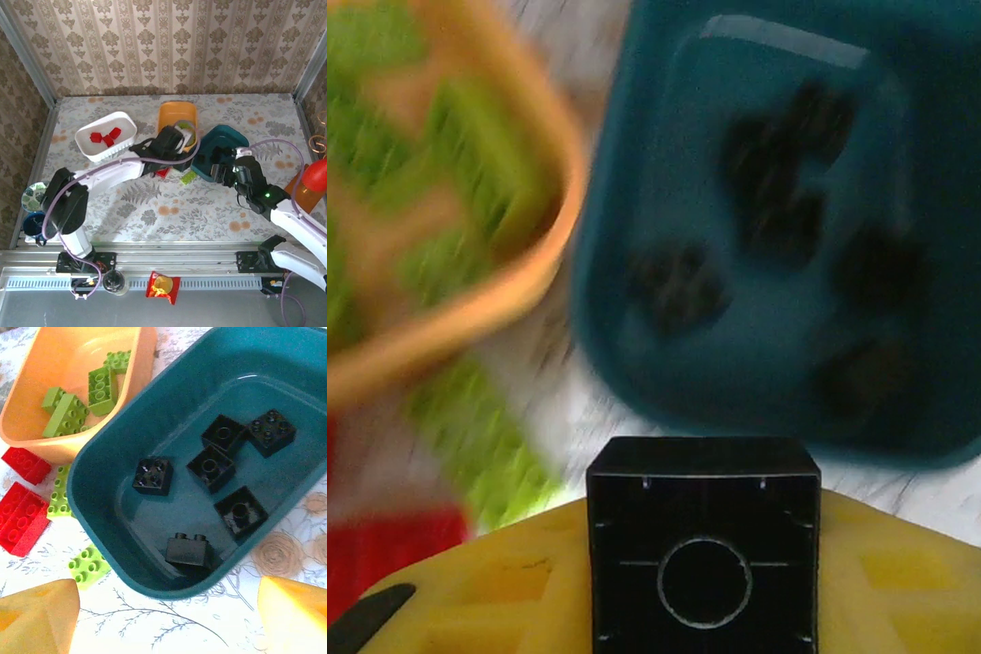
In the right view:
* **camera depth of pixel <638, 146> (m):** 0.243
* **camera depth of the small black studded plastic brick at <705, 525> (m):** 0.064
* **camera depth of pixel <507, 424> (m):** 0.203
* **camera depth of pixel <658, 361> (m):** 0.231
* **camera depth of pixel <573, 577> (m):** 0.066
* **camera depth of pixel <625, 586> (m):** 0.065
